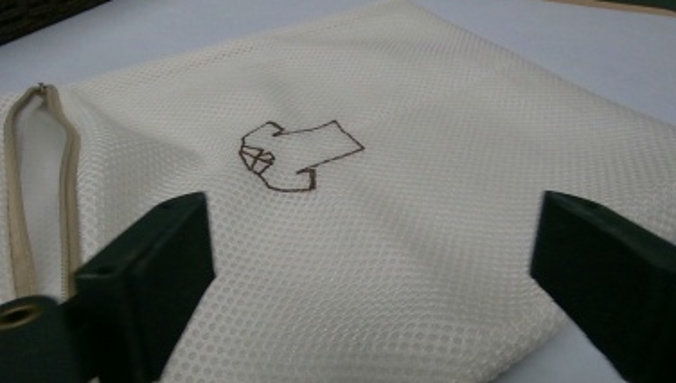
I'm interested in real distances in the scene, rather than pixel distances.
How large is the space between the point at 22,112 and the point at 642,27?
46.6cm

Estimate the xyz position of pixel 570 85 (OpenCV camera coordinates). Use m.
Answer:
(0.152, -0.069, 0.254)

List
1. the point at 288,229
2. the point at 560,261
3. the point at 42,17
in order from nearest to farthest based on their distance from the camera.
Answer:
the point at 560,261, the point at 288,229, the point at 42,17

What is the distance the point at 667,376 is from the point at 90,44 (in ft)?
1.328

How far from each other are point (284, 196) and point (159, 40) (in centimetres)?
22.9

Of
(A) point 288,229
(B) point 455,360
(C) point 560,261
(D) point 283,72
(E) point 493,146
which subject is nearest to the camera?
(C) point 560,261

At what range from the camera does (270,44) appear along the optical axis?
304mm

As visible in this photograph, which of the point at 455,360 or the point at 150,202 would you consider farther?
the point at 150,202

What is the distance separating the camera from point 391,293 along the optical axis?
153mm

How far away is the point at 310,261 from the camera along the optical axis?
166 millimetres

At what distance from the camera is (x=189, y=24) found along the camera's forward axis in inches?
13.90

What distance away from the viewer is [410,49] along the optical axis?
0.292m

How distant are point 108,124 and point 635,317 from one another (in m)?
0.240

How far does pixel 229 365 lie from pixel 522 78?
9.62 inches

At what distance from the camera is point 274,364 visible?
0.442ft

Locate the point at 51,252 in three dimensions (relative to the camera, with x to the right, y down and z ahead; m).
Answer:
(-0.127, 0.027, 0.171)

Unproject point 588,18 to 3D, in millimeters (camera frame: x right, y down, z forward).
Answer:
(222, -153, 345)

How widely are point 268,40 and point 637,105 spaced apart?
10.31 inches

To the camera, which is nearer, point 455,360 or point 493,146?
point 455,360

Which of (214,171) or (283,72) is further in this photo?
(283,72)

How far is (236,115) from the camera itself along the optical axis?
0.240 meters

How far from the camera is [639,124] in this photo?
0.731ft

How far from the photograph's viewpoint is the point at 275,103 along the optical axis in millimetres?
249
